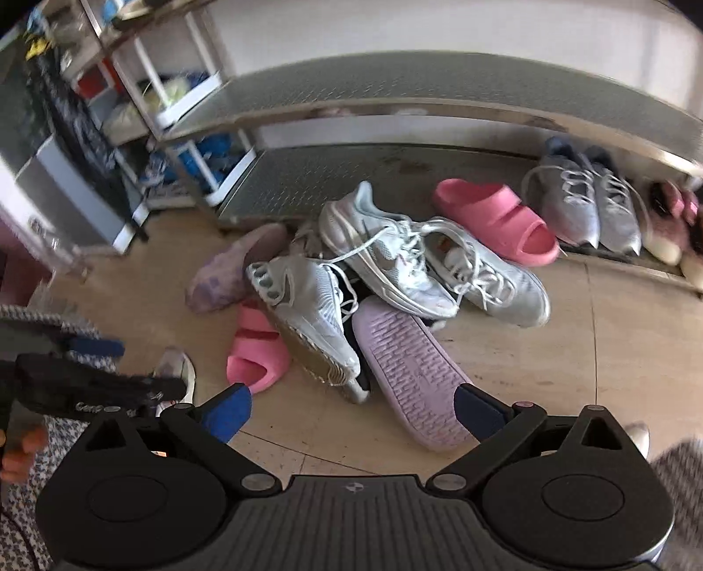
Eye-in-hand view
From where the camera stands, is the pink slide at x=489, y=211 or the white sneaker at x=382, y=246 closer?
The white sneaker.
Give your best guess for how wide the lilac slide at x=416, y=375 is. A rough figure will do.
10 centimeters.
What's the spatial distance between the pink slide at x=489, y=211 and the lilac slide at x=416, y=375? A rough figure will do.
30 centimeters.
